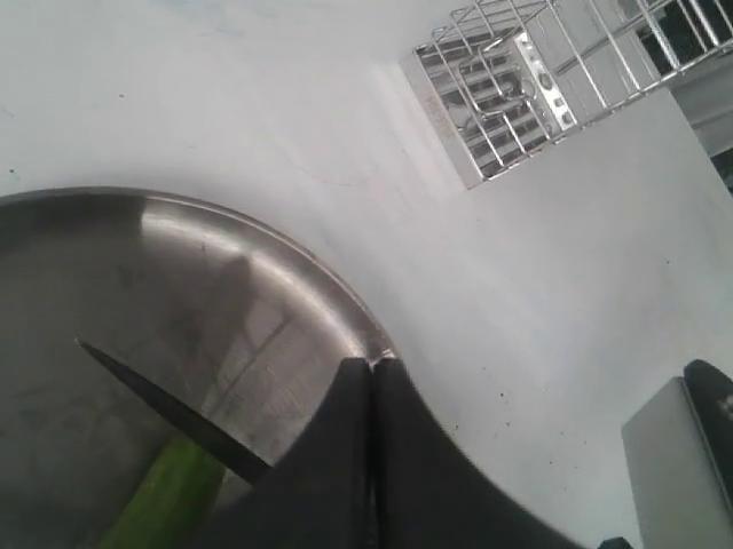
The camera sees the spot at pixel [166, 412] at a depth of 0.22 metres.
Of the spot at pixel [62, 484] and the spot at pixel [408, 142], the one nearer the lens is the spot at pixel [62, 484].
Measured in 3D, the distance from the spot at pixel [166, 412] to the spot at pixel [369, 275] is 0.12 metres.
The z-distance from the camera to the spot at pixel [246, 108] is 0.30 metres.
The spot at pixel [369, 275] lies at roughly 0.30 metres from the camera.
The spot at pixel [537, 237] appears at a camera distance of 0.40 metres.
